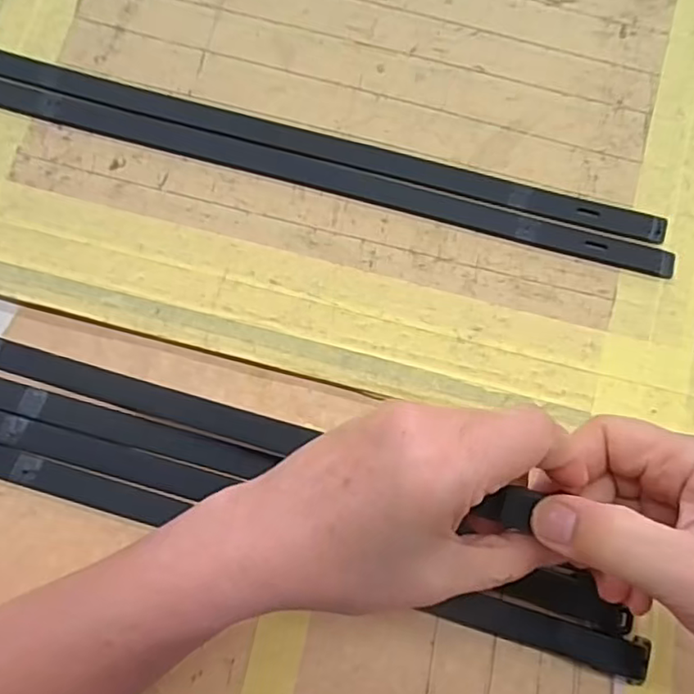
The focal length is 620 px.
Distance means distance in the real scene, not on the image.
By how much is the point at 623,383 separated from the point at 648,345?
0.027m

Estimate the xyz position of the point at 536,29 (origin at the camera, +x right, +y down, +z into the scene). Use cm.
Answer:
(11.7, -19.5, 38.4)

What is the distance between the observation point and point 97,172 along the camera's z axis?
36.2 centimetres

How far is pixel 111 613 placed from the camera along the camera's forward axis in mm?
230

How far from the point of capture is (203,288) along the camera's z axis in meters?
0.341

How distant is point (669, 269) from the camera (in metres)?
0.337

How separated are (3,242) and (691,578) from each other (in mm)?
362

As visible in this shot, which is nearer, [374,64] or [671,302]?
[671,302]

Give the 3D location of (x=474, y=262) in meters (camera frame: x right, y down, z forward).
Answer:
(0.071, -0.046, 0.343)

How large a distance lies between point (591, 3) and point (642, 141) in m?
0.099

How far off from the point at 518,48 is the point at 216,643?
1.222ft

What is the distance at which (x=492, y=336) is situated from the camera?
1.087 feet

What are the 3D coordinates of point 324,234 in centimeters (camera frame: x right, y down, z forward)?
(-1.2, -6.2, 34.9)

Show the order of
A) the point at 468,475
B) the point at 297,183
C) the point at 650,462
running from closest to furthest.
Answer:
the point at 468,475 → the point at 650,462 → the point at 297,183

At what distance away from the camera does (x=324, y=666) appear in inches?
11.33

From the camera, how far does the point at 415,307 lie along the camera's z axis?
33.5 centimetres

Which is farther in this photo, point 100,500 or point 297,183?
point 297,183

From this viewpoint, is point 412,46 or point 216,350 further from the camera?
point 412,46

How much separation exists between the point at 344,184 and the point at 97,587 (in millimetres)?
239

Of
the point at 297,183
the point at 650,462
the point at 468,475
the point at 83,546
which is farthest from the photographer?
the point at 297,183

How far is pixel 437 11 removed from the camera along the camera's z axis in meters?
0.388

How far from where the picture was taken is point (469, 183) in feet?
1.170

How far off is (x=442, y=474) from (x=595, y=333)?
0.571 feet
